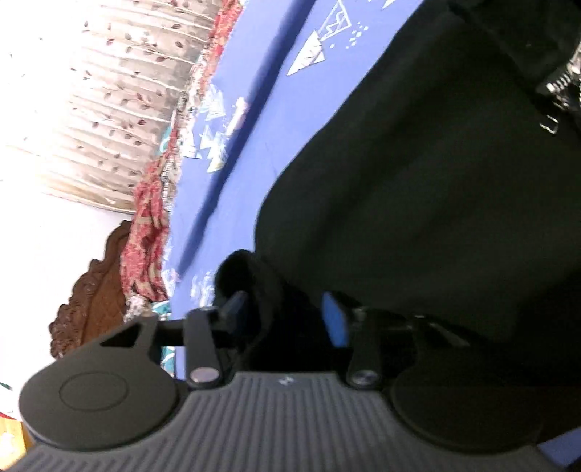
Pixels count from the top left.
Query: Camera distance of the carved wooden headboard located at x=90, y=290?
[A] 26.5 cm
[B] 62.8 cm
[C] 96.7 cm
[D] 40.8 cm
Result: [C] 96.7 cm
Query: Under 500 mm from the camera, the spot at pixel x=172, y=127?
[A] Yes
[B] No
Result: [B] No
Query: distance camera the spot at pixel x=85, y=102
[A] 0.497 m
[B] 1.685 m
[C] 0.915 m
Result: [C] 0.915 m
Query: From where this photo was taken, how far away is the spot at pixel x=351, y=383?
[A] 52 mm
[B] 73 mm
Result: [A] 52 mm
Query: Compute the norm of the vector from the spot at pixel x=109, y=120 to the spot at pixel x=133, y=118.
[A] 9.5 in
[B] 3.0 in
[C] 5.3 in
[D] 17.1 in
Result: [C] 5.3 in
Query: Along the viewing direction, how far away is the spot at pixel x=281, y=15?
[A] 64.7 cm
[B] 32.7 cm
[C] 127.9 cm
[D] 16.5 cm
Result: [B] 32.7 cm
